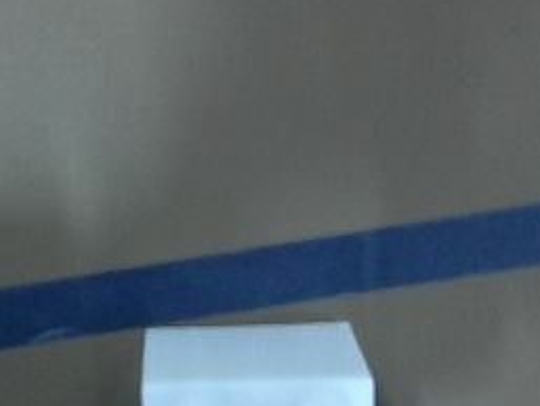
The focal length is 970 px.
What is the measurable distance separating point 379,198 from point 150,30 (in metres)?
0.04

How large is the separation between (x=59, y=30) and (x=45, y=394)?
0.06 m

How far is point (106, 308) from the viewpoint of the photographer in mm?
154

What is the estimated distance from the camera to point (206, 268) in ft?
0.51

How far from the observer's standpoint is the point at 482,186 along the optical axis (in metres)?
0.16

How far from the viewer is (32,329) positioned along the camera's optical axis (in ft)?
0.50

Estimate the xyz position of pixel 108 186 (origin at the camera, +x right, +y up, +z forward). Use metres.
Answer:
(-0.025, 0.003, 0.150)

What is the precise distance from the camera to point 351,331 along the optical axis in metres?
0.16

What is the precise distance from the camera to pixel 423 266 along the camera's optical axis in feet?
0.52

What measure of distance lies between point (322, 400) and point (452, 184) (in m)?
0.04

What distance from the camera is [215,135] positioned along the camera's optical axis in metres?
0.15

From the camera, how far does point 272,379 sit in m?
0.14

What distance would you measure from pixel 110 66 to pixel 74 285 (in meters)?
0.04

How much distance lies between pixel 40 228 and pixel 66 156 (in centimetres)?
1.2

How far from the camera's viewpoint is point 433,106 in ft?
0.50

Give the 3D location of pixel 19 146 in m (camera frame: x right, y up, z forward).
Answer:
(-0.038, 0.009, 0.146)

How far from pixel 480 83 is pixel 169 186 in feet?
0.17

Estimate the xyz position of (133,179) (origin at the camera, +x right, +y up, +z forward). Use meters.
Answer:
(-0.021, 0.004, 0.150)
